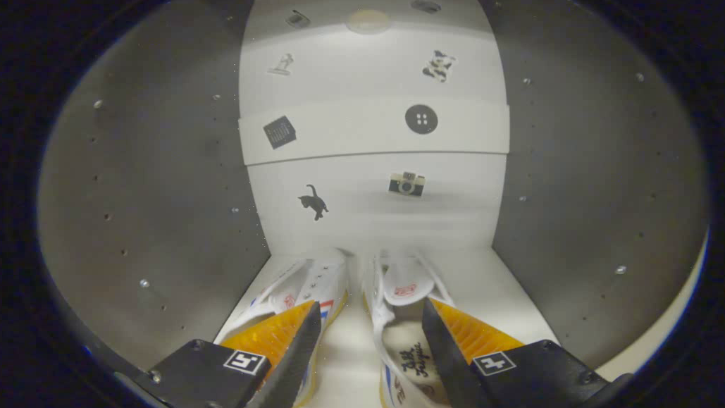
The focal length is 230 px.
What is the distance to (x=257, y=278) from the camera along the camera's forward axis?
0.280m

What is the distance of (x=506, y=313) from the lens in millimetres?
188

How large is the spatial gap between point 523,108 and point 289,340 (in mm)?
331

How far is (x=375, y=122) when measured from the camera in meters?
0.266

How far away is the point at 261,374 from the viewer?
0.185 ft

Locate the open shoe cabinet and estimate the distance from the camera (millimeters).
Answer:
(369, 216), 311 millimeters

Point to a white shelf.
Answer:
[349, 134]

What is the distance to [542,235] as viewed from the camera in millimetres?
195

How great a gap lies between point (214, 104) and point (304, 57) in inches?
5.15

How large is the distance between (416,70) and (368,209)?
221mm

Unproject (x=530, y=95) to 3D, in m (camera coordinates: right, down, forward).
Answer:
(0.188, -0.149, 0.182)

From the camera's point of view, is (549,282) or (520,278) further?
(520,278)

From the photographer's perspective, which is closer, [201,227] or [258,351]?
[258,351]

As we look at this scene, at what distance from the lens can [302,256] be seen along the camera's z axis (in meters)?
0.321

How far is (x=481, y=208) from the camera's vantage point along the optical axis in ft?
0.980

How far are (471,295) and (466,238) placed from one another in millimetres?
111

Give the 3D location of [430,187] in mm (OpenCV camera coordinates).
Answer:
(88, -25, 293)

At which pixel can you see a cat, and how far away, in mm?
[314, 202], 307 mm

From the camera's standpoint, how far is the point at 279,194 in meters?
0.305
